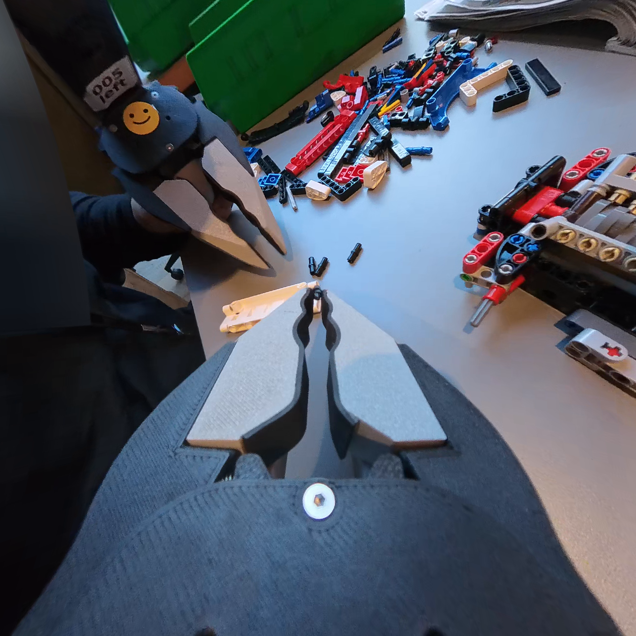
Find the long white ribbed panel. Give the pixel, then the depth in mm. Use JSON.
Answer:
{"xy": [261, 303], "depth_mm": 220}

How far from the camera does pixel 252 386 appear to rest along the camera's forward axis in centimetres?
7.9

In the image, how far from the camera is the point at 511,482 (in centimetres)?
5.6

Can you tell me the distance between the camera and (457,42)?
260 mm

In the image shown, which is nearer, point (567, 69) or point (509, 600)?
point (509, 600)

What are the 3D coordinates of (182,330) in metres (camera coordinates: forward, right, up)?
(0.282, -0.144, -0.013)

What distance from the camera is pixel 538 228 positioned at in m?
0.118

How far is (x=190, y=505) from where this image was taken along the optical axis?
49mm

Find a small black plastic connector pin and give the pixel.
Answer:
[316, 294]

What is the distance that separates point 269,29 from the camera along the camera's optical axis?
1.042ft

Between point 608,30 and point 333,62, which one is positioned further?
point 333,62

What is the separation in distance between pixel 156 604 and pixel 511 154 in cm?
26.6

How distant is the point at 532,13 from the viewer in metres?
0.219

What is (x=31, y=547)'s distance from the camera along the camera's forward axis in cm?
14.1

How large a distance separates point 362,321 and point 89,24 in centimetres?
20.8

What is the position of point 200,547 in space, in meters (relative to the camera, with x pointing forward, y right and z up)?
(0.044, -0.019, -0.038)

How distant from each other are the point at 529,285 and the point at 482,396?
6.3 cm

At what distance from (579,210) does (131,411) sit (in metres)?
0.294

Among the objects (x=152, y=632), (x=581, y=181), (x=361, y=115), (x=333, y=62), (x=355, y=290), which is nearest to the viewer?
(x=152, y=632)
